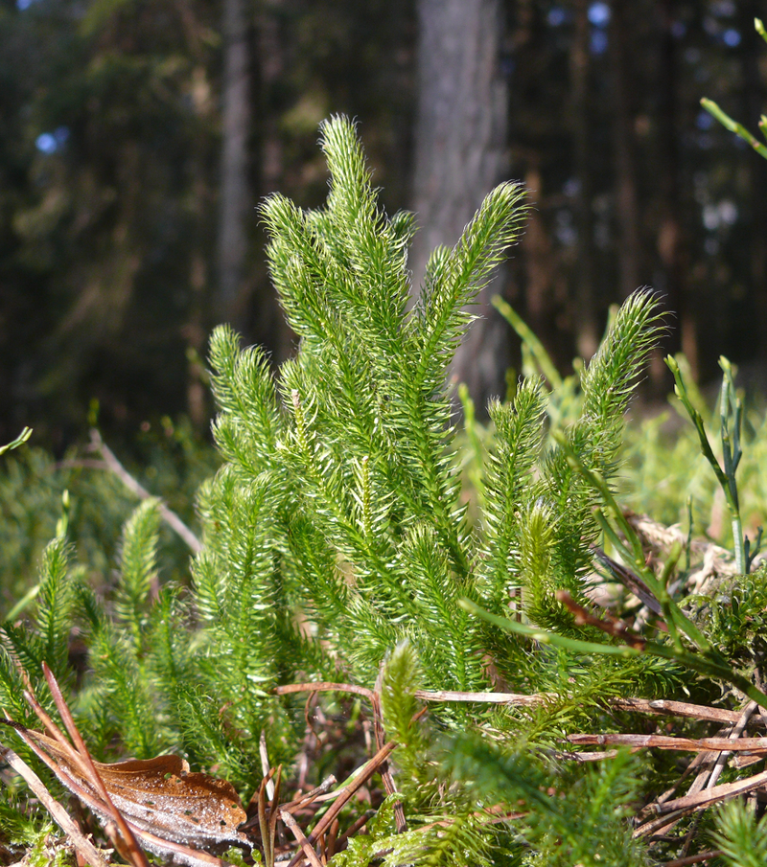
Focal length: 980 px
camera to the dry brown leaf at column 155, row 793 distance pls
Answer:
approx. 0.156 m
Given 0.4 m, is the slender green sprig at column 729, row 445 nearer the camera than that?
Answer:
yes
